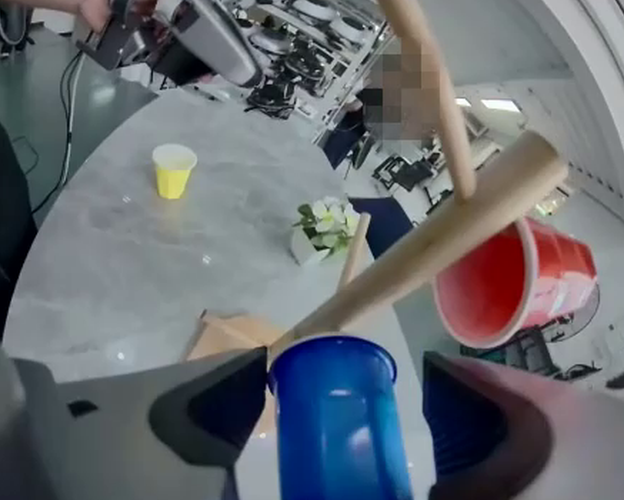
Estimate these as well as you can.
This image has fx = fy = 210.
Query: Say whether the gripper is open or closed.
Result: Open, around a blue cup
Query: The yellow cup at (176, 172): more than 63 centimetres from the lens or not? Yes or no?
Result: No
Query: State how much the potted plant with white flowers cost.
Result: I can't tell the plant's price from the photo.
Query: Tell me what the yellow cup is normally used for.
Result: It is normally used for holding drinks.
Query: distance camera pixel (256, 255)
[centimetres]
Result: 39.3 centimetres
